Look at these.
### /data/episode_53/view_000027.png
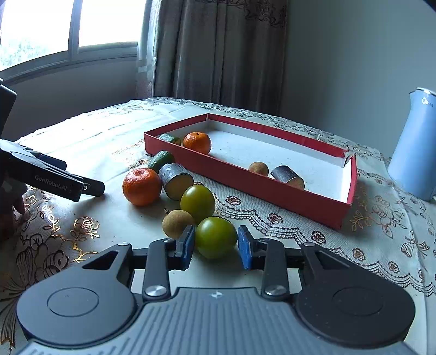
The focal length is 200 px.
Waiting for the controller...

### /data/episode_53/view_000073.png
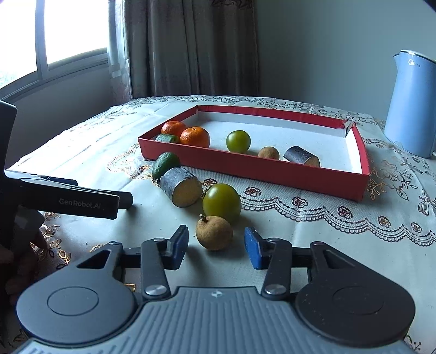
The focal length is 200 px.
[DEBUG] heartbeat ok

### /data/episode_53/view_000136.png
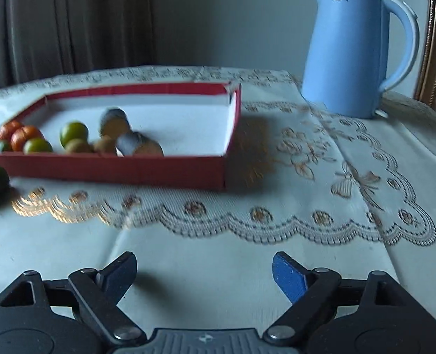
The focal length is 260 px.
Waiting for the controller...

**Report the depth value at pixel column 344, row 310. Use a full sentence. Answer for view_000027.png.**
In camera coordinates, pixel column 344, row 310 has a depth of 4 centimeters.

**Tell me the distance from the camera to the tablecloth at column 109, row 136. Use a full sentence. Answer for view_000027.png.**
The tablecloth at column 109, row 136 appears at a camera distance of 39 centimeters.

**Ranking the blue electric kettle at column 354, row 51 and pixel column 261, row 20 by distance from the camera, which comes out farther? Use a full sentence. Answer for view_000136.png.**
When the blue electric kettle at column 354, row 51 and pixel column 261, row 20 are compared by camera distance, the farther is pixel column 261, row 20.

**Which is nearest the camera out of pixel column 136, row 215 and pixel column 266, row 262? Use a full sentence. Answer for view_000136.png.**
Between pixel column 136, row 215 and pixel column 266, row 262, the one closer to the camera is pixel column 266, row 262.

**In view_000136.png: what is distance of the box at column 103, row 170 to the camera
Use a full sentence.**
Seen from the camera, the box at column 103, row 170 lies at a depth of 21 centimeters.

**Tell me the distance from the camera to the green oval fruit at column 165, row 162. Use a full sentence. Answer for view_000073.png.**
The green oval fruit at column 165, row 162 appears at a camera distance of 24 centimeters.

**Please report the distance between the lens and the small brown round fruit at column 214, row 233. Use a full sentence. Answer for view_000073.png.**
From the lens, the small brown round fruit at column 214, row 233 is about 15 centimeters away.

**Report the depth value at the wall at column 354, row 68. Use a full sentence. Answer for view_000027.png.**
The estimated depth of the wall at column 354, row 68 from the camera is 79 centimeters.

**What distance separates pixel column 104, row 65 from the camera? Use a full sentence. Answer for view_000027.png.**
Looking through the camera, pixel column 104, row 65 is about 80 centimeters away.

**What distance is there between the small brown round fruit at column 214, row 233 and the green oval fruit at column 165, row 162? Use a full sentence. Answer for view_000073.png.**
From the small brown round fruit at column 214, row 233 to the green oval fruit at column 165, row 162 it is 12 centimeters.

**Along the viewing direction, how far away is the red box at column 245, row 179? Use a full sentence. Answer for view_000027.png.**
The red box at column 245, row 179 appears at a camera distance of 23 centimeters.

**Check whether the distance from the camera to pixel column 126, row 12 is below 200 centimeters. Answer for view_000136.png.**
Yep.

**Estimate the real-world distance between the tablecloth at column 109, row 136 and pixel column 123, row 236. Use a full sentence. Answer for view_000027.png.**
The Euclidean distance from the tablecloth at column 109, row 136 to pixel column 123, row 236 measures 30 centimeters.

